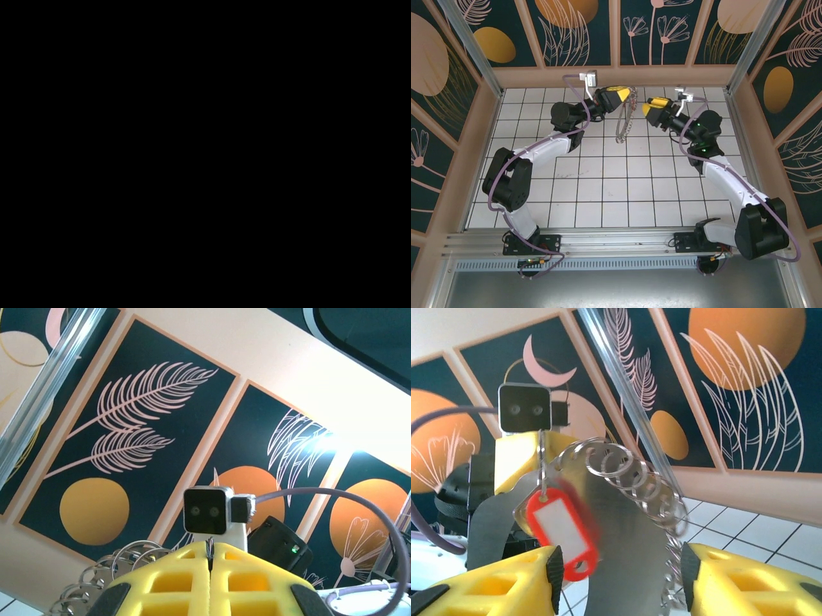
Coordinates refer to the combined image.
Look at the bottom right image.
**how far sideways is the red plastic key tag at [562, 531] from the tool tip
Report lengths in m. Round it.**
left 0.03 m

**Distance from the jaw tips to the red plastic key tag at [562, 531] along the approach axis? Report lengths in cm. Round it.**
about 3 cm

